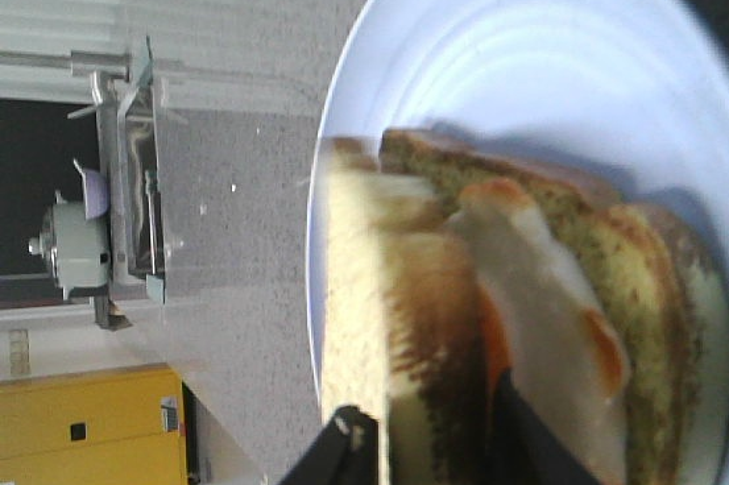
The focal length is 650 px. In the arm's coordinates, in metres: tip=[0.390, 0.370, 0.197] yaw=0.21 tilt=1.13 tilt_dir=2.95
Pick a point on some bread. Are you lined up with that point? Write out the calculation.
Bread: pixel (637, 252)
Going straight down, the gripper lands at: (574, 429)
Error right in the image ≈ 0.007 m
Error up in the image ≈ 0.035 m
Image right, in the arm's axes = (cos(yaw), sin(yaw)) = (cos(0.21), sin(0.21)) = (0.978, 0.208)
Image up, in the arm's axes = (-sin(yaw), cos(yaw)) = (-0.208, 0.978)
Move = error right × image right + error up × image up = 0.007 × (0.978, 0.208) + 0.035 × (-0.208, 0.978) = (0.000, 0.036) m
New position = tip + move = (0.390, 0.370) + (0.000, 0.036) = (0.390, 0.406) m
Length of the move = √(0.000² + 0.036²) = 0.036 m
Lined up (within 0.02 m)? 0.036 ≥ 0.02, so no
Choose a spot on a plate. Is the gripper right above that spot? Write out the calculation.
Plate: pixel (589, 70)
Going straight down, the gripper lands at: (574, 429)
Error right in the image ≈ -0.030 m, ignoring height (the point only appears right of the landing spot because of the viewpoint)
Error up in the image ≈ 0.085 m
Image right, in the arm's axes = (cos(yaw), sin(yaw)) = (cos(0.21), sin(0.21)) = (0.978, 0.208)
Image up, in the arm's axes = (-sin(yaw), cos(yaw)) = (-0.208, 0.978)
Move = error right × image right + error up × image up = -0.030 × (0.978, 0.208) + 0.085 × (-0.208, 0.978) = (-0.047, 0.077) m
New position = tip + move = (0.390, 0.370) + (-0.047, 0.077) = (0.343, 0.447) m
Length of the move = √((-0.047)² + 0.077²) = 0.090 m
Lined up (within 0.02 m)? 0.090 ≥ 0.02, so no
